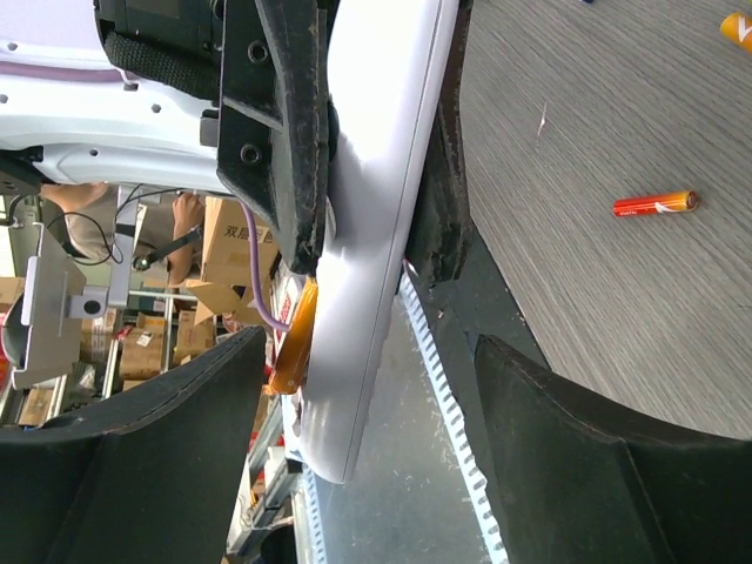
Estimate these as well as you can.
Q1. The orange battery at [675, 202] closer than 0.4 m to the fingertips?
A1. Yes

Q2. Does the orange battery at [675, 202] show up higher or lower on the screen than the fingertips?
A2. Higher

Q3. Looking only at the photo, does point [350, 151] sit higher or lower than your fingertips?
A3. Higher

